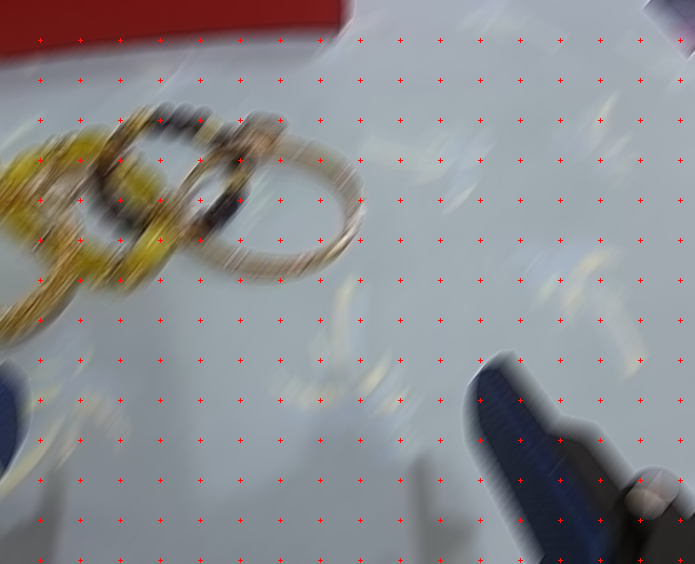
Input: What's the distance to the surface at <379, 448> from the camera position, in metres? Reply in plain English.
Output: Seen from the camera, the surface at <379, 448> lies at a depth of 0.160 m.
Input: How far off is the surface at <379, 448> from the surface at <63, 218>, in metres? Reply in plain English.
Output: Straight-line distance, the surface at <63, 218> to the surface at <379, 448>: 0.125 m.
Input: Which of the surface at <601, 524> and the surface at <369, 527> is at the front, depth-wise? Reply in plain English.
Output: Between the surface at <601, 524> and the surface at <369, 527>, the one that comes first in depth is the surface at <601, 524>.
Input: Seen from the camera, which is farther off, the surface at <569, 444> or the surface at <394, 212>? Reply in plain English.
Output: Between the surface at <394, 212> and the surface at <569, 444>, the one that lies farther from the camera is the surface at <394, 212>.
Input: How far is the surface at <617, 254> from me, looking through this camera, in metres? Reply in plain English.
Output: From the viewpoint of this photo, the surface at <617, 254> is 0.204 m away.
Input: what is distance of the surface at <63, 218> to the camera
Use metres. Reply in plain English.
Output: The depth at the surface at <63, 218> is 0.181 m.
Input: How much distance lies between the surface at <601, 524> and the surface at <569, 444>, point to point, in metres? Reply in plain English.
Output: distance from the surface at <601, 524> to the surface at <569, 444> is roughly 0.019 m
